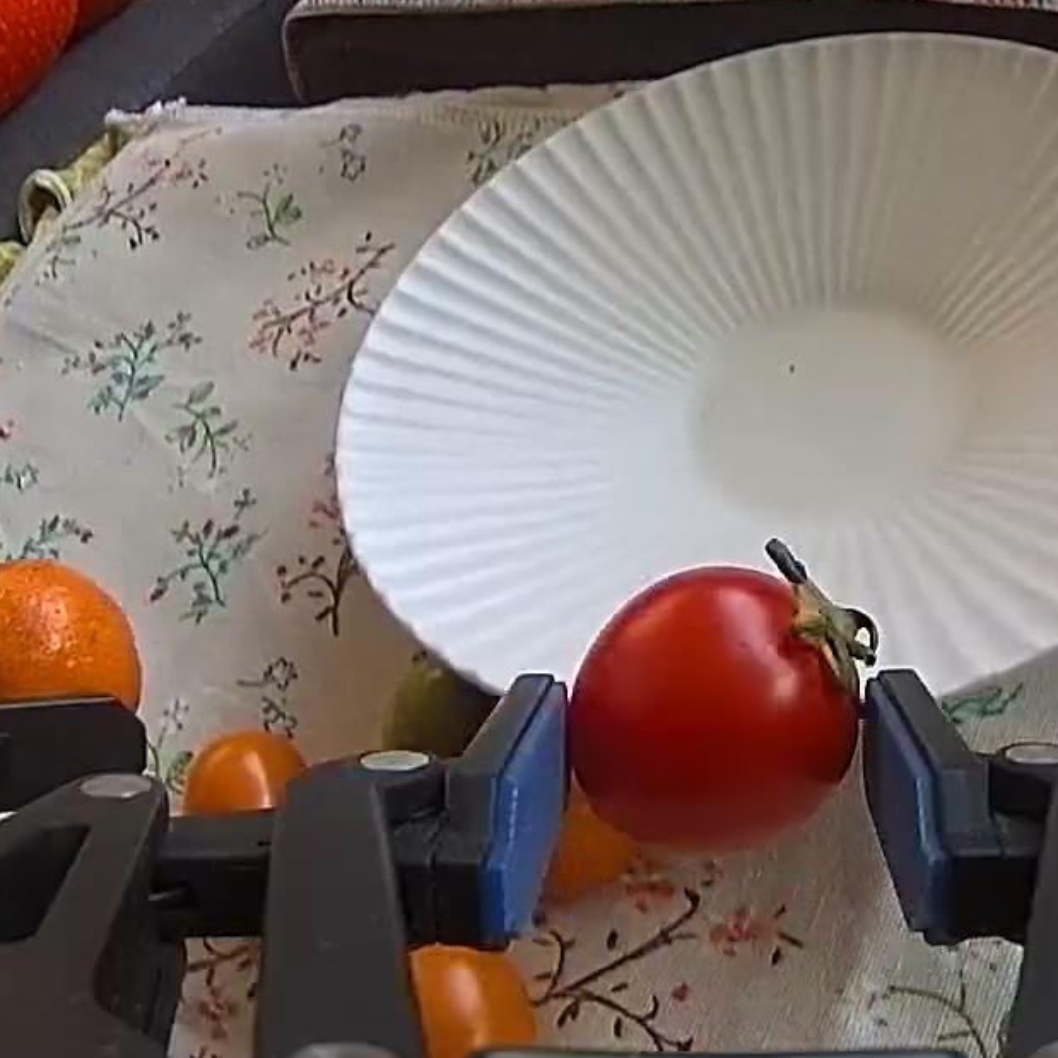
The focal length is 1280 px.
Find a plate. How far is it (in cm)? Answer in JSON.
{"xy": [946, 315], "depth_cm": 30.8}
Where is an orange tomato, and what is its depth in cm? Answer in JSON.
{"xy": [470, 993], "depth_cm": 20.5}
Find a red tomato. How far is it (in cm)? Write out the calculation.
Location: (718, 684)
Edge pixels: (696, 849), (735, 568)
Span in pixels = sqrt((735 - 696)^2 + (849 - 568)^2) = 284 px
True span ≈ 3.2 cm
Distance from the camera = focal length * true span / span in pixels = 1280 * 3.2 / 284 = 14.4 cm
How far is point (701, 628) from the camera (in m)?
0.138
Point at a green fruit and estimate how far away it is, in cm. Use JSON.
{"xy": [433, 715], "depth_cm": 25.0}
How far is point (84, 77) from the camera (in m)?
0.539
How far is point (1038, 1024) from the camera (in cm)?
6.2
